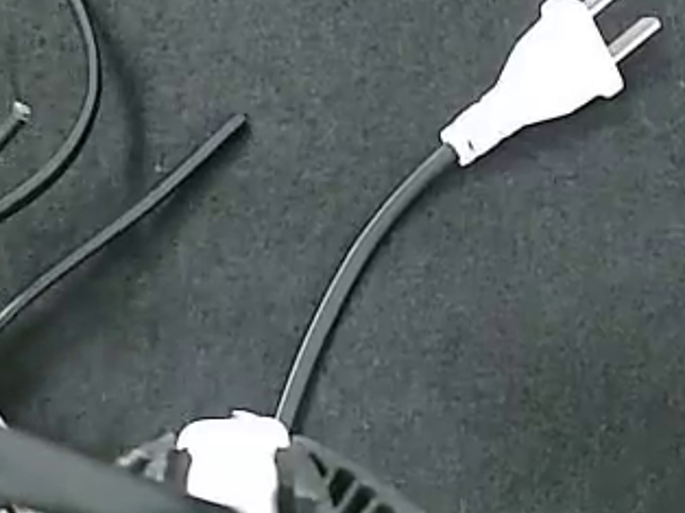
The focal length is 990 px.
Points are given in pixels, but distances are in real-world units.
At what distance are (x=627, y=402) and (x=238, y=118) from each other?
10.7 cm

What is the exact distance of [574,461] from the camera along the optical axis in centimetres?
20.6

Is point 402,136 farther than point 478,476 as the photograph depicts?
Yes

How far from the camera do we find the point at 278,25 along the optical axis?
243 millimetres

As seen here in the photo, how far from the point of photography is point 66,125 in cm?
23.6

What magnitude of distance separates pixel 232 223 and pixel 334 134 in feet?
0.10

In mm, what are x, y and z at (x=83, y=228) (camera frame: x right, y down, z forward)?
(-60, -7, 227)

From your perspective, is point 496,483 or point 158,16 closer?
point 496,483

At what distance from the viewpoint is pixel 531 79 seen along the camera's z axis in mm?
228

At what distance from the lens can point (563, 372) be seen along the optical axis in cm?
21.2

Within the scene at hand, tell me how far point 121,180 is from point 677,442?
0.14 meters

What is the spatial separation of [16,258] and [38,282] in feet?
0.03

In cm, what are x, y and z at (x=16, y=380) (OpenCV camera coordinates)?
(-7.2, 2.7, 21.5)

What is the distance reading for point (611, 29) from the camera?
0.786 feet

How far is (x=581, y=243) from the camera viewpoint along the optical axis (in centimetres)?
22.2

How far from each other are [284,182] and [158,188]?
0.03m

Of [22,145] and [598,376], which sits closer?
[598,376]

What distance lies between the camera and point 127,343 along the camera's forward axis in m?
0.22

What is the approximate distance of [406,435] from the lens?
20.8cm

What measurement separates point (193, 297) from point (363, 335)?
0.128ft

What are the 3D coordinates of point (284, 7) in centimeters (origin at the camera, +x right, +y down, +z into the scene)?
(-1.4, -6.0, 24.5)
